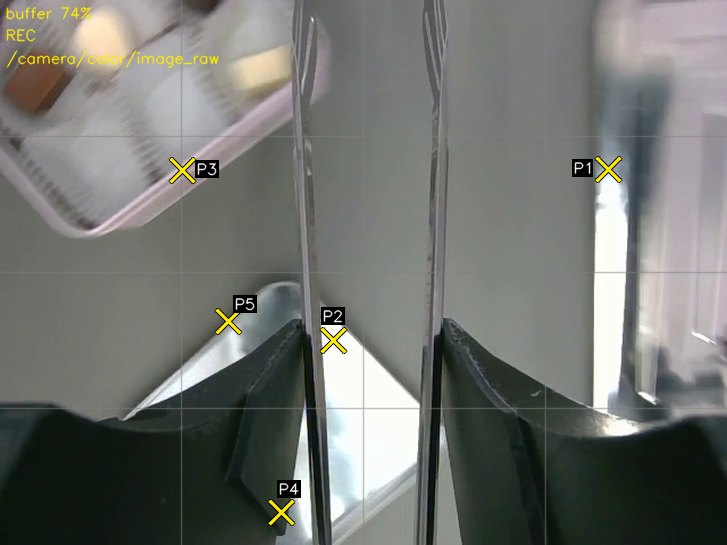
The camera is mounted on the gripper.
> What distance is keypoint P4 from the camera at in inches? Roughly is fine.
4 inches
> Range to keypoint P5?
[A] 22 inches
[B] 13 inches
[B] 13 inches
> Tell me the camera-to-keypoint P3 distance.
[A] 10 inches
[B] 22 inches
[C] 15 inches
[A] 10 inches
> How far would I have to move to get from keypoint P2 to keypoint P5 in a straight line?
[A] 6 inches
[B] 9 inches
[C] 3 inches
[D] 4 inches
[C] 3 inches
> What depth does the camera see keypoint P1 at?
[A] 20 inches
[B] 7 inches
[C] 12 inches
[C] 12 inches
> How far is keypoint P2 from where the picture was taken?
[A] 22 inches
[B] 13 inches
[B] 13 inches
